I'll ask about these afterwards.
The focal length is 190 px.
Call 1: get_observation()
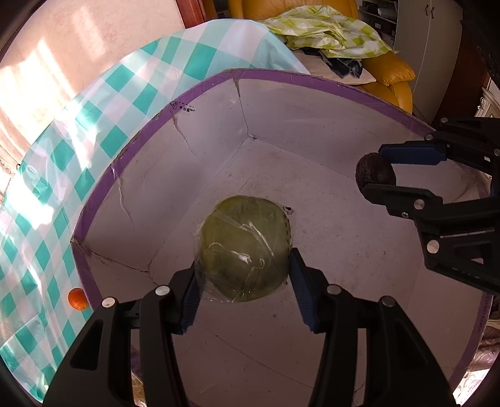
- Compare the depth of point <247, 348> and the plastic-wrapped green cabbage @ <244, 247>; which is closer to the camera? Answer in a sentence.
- Of the two, point <247, 348> and the plastic-wrapped green cabbage @ <244, 247>, the one nearest the camera is the plastic-wrapped green cabbage @ <244, 247>.
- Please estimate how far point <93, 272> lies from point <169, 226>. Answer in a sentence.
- A straight line from point <93, 272> to point <169, 226> would be 12.0 centimeters long.
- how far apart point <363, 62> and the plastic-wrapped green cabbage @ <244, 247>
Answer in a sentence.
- Between point <363, 62> and the plastic-wrapped green cabbage @ <244, 247>, the distance is 107.2 centimeters.
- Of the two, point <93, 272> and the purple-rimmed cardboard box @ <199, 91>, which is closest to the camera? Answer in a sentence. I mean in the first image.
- Comparing point <93, 272> and the purple-rimmed cardboard box @ <199, 91>, the smaller distance from the camera belongs to point <93, 272>.
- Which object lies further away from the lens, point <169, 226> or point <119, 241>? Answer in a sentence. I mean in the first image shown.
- Depth comparison of point <169, 226> and point <119, 241>: the farther is point <169, 226>.
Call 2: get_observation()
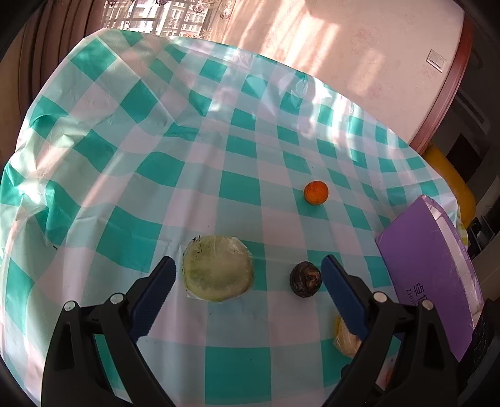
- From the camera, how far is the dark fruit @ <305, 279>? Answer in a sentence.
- The dark fruit @ <305, 279> sits 17.4 centimeters from the camera.
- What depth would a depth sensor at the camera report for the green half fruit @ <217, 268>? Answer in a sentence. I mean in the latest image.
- The green half fruit @ <217, 268> is at a depth of 14.2 centimeters.
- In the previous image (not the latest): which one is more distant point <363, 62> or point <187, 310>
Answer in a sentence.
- Comparing point <187, 310> and point <363, 62>, the more distant object is point <363, 62>.
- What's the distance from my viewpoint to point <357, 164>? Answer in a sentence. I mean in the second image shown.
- The depth of point <357, 164> is 46.9 centimeters.
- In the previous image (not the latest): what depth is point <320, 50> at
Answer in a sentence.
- Point <320, 50> lies at roughly 63.9 centimeters from the camera.
